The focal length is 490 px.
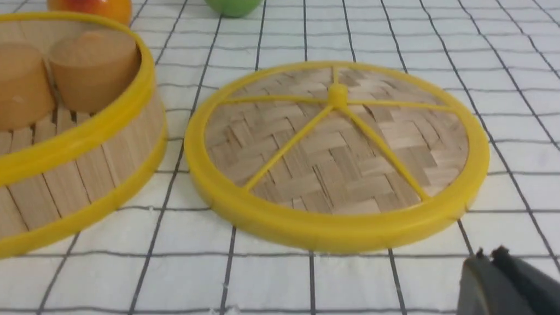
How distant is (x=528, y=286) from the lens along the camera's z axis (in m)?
0.092

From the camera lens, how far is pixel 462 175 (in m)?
0.317

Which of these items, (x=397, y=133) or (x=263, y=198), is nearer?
(x=263, y=198)

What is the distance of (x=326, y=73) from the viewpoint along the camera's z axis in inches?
16.64

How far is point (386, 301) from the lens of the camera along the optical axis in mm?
264

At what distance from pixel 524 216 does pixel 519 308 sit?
254 mm

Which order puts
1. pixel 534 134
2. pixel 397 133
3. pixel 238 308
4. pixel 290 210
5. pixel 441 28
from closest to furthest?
pixel 238 308
pixel 290 210
pixel 397 133
pixel 534 134
pixel 441 28

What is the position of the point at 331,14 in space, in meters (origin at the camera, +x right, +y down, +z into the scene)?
(0.060, -0.167, 0.584)

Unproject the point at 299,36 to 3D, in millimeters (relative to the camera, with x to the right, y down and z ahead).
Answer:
(21, -129, 535)

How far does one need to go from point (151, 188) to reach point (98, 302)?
9.4cm

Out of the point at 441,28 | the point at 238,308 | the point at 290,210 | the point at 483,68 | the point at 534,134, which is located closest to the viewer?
the point at 238,308

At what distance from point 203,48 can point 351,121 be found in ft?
0.759

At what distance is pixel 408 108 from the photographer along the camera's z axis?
0.366m

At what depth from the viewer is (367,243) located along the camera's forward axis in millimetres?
286

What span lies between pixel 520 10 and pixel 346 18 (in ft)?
0.676

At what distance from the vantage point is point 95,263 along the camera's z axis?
0.293 metres

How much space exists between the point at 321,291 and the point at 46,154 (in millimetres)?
168

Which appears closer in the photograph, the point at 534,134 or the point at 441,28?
the point at 534,134

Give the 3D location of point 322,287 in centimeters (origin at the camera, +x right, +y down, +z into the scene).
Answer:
(2.4, 7.2, 27.3)

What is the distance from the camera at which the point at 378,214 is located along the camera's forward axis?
291 millimetres

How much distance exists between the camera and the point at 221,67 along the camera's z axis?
1.585 ft

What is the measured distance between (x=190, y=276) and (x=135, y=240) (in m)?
0.048

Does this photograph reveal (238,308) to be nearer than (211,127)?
Yes
